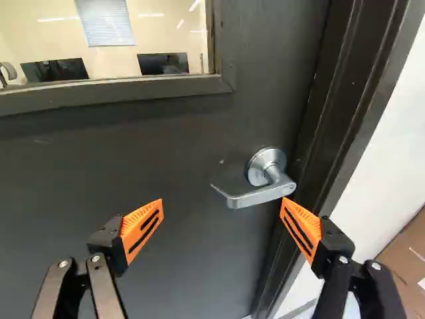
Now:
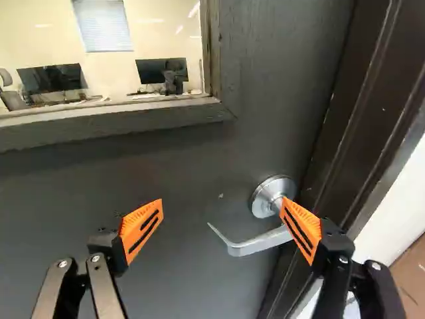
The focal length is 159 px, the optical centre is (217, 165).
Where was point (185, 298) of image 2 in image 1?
[189, 261]
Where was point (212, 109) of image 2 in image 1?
[214, 82]
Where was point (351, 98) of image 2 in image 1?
[329, 77]
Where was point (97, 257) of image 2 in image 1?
on the gripper
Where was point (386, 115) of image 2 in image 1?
[355, 90]
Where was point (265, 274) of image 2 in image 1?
[261, 246]
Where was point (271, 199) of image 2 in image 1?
[264, 167]
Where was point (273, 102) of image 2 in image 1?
[264, 80]
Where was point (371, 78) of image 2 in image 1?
[344, 59]
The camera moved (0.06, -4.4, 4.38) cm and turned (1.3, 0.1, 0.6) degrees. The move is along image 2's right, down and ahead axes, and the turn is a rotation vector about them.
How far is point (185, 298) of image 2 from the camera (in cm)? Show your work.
Same point in image 1: (189, 261)
Lens distortion: small
Corrected for the turn = (189, 261) rotated by (-1.3, -0.1, -0.6) degrees = (189, 266)
Disparity in y = 266 - 298 = -32 px
Pixels from centre = 266 - 165 = 101 px
Depth = (focal length * move down - pixels from centre * move ahead) / disparity = (159 * (-4.4) - 101 * 4.38) / (-32) = (-699.6 - 442.38) / (-32) = -1141.98 / (-32) = 35.7 cm
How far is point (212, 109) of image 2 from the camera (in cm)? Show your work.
Same point in image 1: (214, 82)
Lens distortion: small
Corrected for the turn = (214, 82) rotated by (-1.3, -0.1, -0.6) degrees = (213, 87)
Disparity in y = 87 - 109 = -22 px
Pixels from centre = 87 - 165 = -78 px
Depth = (focal length * move down - pixels from centre * move ahead) / disparity = (159 * (-4.4) - (-78) * 4.38) / (-22) = (-699.6 - (-341.64)) / (-22) = -357.96 / (-22) = 16.3 cm
